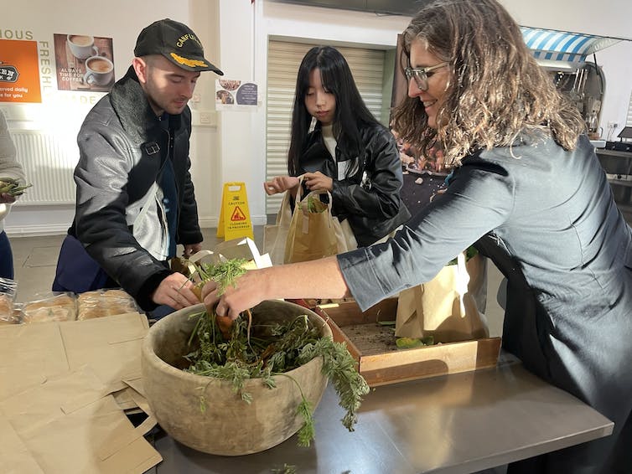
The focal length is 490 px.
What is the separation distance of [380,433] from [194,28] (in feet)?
16.9

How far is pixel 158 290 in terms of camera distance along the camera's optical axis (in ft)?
4.33

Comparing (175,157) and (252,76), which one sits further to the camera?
(252,76)

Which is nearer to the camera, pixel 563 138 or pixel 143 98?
pixel 563 138

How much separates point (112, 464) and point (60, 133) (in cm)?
490

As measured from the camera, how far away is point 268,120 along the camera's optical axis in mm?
6055

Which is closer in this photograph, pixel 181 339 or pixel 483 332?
pixel 181 339

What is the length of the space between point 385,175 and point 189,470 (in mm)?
1531

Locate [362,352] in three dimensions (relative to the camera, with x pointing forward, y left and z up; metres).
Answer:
(1.31, -0.13, -0.31)

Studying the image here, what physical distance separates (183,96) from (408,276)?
114cm

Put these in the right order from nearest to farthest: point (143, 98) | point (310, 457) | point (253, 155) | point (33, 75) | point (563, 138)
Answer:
1. point (310, 457)
2. point (563, 138)
3. point (143, 98)
4. point (33, 75)
5. point (253, 155)

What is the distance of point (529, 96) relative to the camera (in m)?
1.08

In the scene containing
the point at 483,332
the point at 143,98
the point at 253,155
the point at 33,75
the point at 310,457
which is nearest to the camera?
the point at 310,457

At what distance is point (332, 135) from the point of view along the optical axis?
218 centimetres

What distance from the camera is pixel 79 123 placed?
500cm

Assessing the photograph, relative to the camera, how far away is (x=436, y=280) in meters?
1.26

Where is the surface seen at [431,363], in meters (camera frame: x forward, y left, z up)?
(1.19, -0.28, -0.31)

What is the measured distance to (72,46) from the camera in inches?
189

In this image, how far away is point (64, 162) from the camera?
5055 millimetres

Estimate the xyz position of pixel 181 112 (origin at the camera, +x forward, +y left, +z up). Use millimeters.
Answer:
(1831, 508, 470)

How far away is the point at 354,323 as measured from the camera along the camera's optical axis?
1.46 meters

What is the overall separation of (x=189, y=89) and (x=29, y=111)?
13.1ft

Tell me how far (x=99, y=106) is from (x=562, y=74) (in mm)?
6845
